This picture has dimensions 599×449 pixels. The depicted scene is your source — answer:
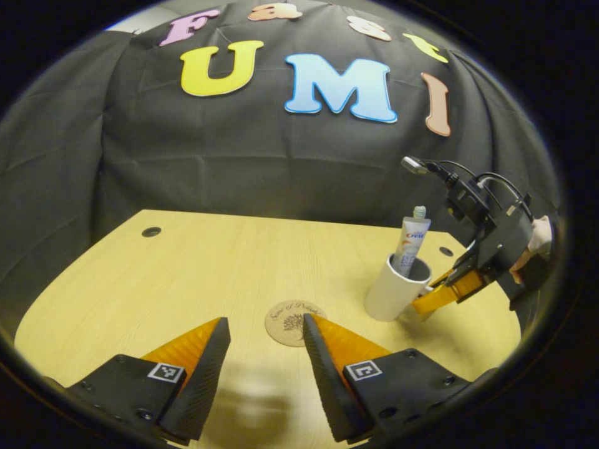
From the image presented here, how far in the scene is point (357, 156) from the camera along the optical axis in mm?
613

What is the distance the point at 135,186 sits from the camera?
56.8 cm

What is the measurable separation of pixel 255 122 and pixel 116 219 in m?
0.752

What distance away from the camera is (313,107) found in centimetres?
54.1

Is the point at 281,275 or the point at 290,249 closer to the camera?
the point at 281,275

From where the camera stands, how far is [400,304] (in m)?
0.262

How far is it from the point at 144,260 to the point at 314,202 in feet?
1.804

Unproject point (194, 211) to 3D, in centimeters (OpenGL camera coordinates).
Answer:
(-37.7, 5.8, -65.0)

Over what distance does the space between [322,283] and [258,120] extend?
0.559 meters

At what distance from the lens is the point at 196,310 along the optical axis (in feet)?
0.843

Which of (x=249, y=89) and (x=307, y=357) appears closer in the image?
(x=307, y=357)

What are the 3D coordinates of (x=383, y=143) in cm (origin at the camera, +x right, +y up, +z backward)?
(28.9, 30.0, -57.5)

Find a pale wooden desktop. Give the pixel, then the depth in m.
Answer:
[191,274], 0.331 m

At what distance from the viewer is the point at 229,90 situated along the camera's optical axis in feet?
1.584

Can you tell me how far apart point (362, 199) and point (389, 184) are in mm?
114

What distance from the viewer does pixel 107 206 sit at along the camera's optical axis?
570 mm

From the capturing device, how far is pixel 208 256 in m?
0.394

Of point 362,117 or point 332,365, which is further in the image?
point 362,117
